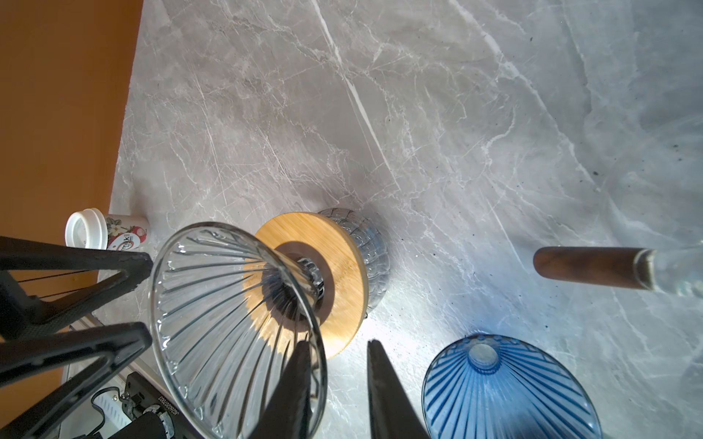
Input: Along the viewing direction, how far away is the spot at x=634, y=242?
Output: 18.8 cm
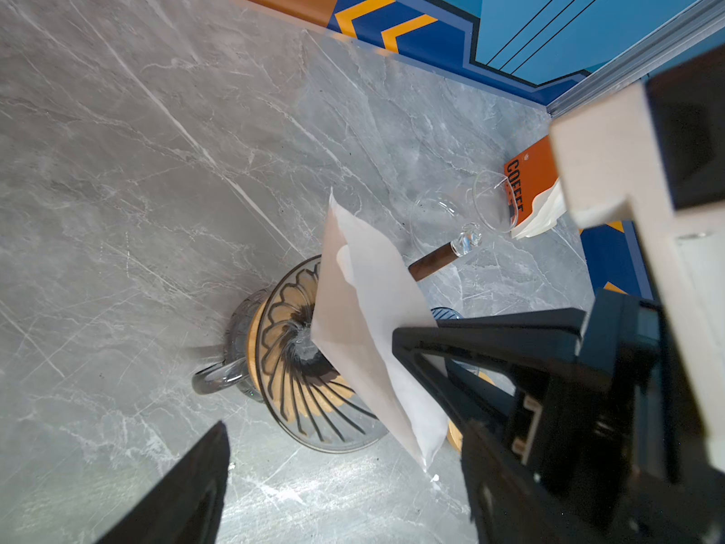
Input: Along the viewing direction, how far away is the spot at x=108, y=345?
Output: 25.8 cm
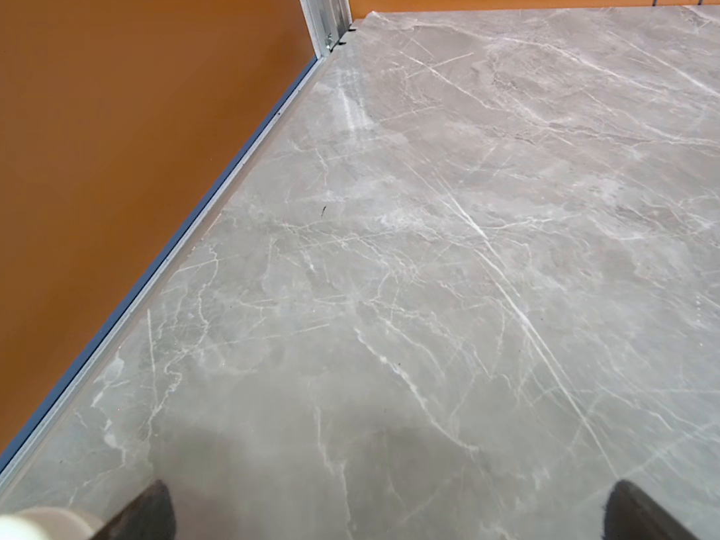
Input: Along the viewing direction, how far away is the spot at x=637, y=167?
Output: 26.2 cm
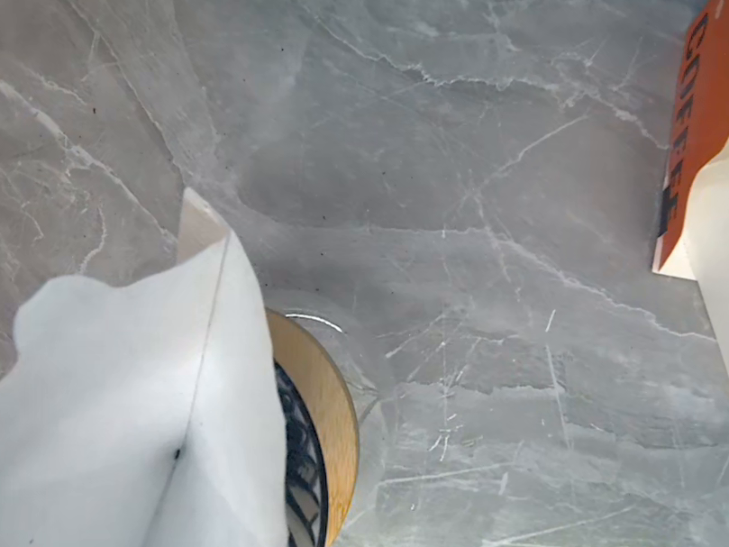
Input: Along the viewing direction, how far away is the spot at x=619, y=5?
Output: 33.6 cm
